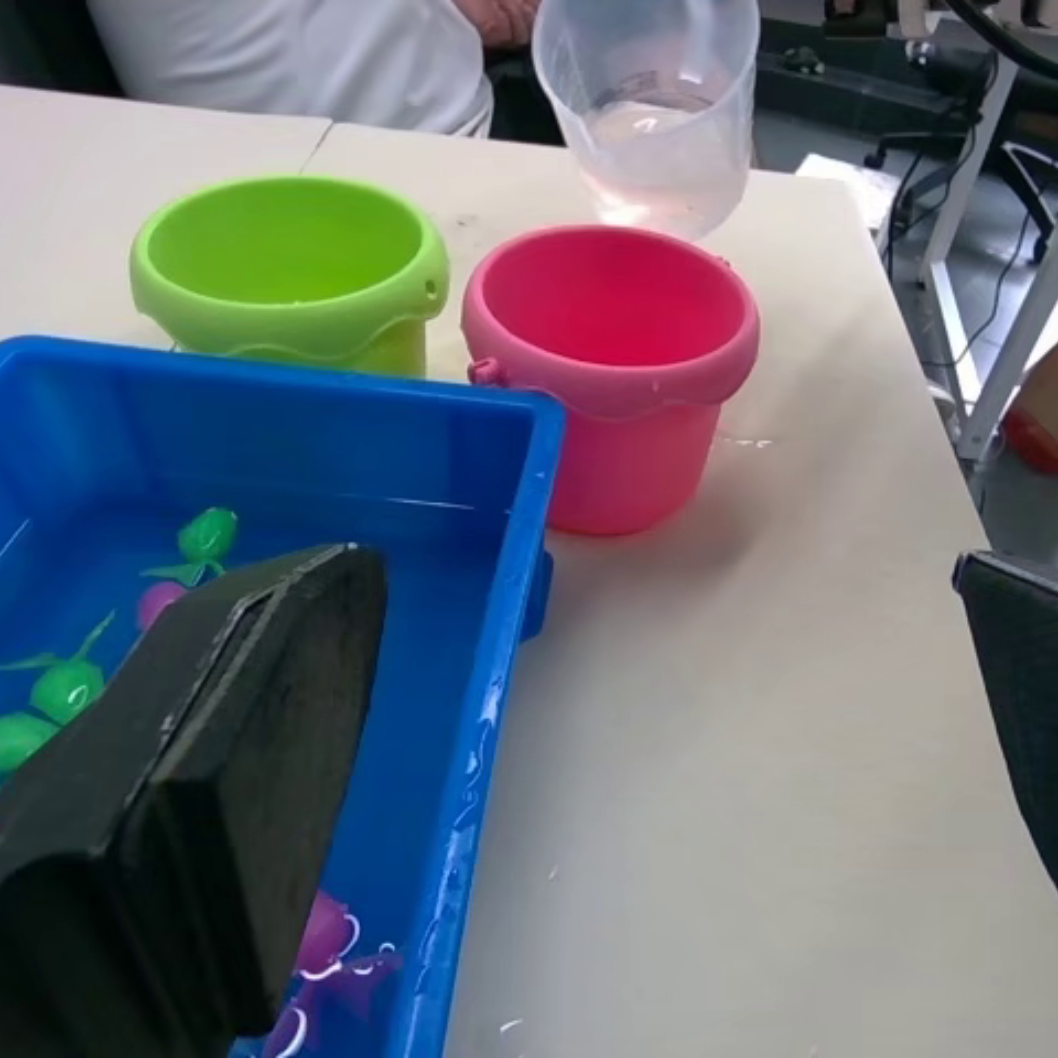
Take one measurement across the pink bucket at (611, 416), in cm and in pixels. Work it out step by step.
Physical size ≈ 14.1 cm
Endpoints: (611, 228), (611, 534)
Size in pixels = 534 - 228 = 306 px
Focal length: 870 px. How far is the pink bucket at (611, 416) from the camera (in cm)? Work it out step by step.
Depth = focal length * physical size / size in pixels = 870 * 14.1 / 306 = 40.1 cm
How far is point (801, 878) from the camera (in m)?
0.272
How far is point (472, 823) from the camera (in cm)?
19.2
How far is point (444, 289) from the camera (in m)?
0.362
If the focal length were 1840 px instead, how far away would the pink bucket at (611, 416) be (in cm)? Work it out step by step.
Depth = focal length * physical size / size in pixels = 1840 * 14.1 / 306 = 84.8 cm
